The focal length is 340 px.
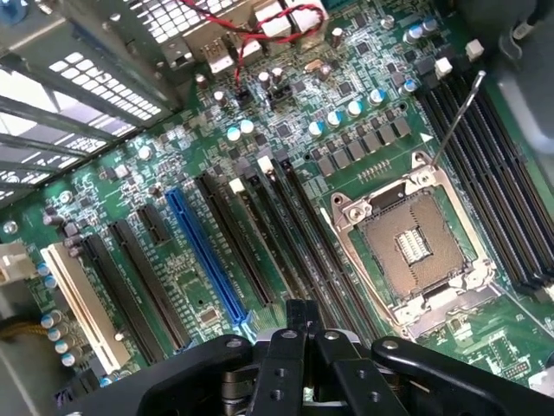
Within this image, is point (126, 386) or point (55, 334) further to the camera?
point (55, 334)

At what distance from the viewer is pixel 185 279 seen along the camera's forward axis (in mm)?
217

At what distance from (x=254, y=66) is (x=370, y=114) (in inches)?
3.06

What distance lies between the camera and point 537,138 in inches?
7.97

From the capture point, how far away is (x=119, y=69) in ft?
0.461

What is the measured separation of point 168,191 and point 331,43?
0.134m

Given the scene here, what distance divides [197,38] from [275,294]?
0.155 meters

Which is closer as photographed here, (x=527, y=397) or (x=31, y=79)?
(x=527, y=397)

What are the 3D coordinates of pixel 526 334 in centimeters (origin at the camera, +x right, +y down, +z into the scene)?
(15.7, 7.7, 21.2)

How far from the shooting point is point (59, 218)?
0.699 ft

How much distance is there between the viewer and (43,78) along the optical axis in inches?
4.77

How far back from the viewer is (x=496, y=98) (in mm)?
208

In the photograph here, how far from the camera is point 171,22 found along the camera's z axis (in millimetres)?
162

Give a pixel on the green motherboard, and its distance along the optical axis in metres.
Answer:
(363, 113), 0.210 metres

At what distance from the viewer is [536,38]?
174 mm

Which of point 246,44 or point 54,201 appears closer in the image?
point 246,44

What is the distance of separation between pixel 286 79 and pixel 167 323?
167mm

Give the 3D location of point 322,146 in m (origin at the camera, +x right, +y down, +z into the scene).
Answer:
(0.029, -0.041, 0.211)
